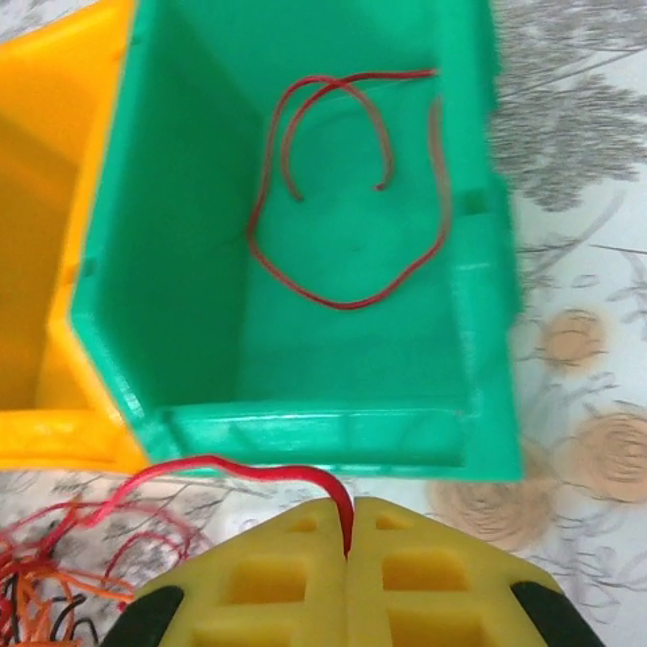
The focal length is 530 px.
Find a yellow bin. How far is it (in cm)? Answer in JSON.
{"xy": [4, 394], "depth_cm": 24.1}
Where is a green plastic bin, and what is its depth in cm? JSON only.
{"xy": [220, 363], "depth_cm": 20.3}
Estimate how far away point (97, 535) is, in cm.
22.3
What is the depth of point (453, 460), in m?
0.143
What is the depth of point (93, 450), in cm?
18.8
